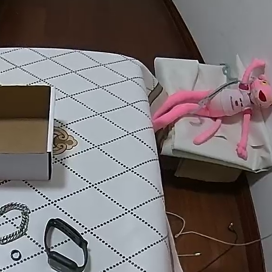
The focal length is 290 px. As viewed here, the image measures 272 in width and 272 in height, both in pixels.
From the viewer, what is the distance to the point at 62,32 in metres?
1.385

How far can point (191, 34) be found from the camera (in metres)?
1.487

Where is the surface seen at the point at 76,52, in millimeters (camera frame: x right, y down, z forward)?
(-116, -179, 585)

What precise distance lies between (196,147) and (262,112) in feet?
0.922

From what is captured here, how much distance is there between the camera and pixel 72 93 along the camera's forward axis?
508 mm

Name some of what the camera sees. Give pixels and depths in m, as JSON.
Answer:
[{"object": "pink plush toy", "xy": [230, 105], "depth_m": 0.904}]

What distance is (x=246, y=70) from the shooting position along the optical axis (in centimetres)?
91.0

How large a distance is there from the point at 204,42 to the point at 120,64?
0.907 m

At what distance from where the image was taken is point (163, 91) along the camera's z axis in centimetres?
70.4

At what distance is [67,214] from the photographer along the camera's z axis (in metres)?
0.371

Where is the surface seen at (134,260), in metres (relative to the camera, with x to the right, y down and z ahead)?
(0.001, 0.161, 0.356)

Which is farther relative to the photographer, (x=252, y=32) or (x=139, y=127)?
(x=252, y=32)

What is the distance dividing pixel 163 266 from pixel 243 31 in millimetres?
959

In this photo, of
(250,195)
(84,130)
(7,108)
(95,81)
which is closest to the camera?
(7,108)

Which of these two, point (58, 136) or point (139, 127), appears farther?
point (139, 127)

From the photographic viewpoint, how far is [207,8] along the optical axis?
4.249 ft

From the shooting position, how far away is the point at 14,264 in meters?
0.312

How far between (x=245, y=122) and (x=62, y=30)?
996 mm
